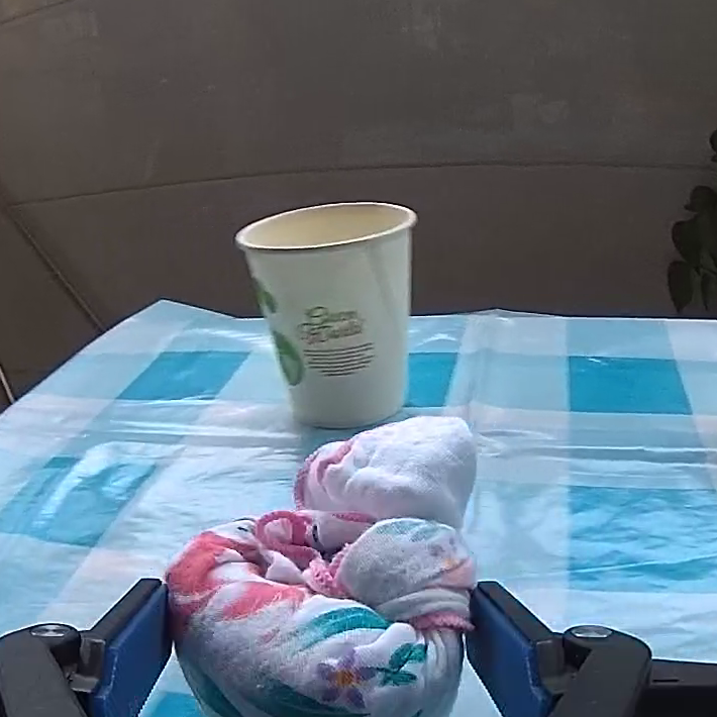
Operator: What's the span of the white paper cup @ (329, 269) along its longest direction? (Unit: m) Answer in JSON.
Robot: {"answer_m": 0.098}
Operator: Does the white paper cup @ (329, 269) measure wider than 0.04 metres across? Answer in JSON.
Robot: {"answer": true}
